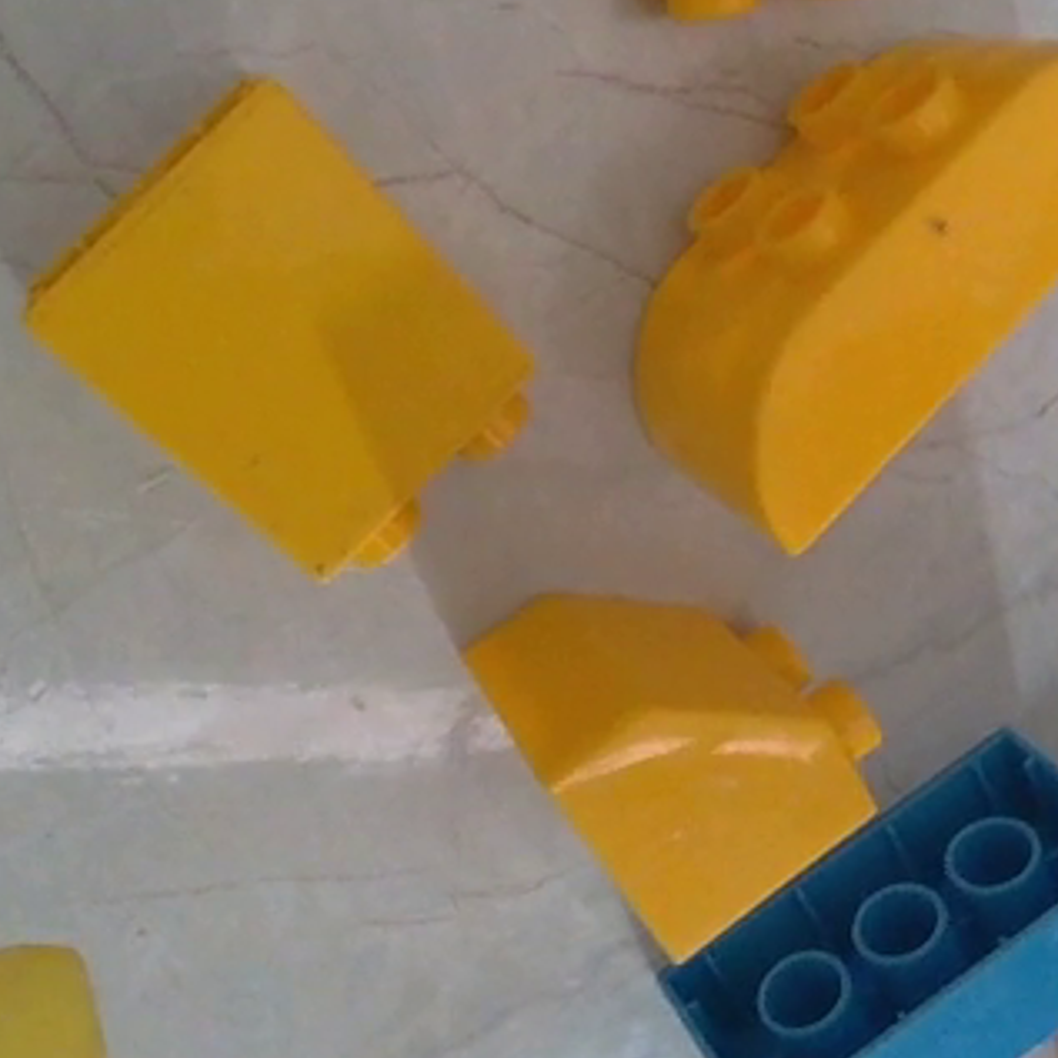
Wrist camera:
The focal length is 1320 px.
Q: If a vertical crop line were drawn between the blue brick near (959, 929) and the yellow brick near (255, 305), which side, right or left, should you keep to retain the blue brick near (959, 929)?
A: right
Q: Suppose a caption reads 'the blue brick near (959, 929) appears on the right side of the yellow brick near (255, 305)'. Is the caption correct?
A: yes
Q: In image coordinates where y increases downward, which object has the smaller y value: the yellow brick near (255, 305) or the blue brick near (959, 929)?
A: the yellow brick
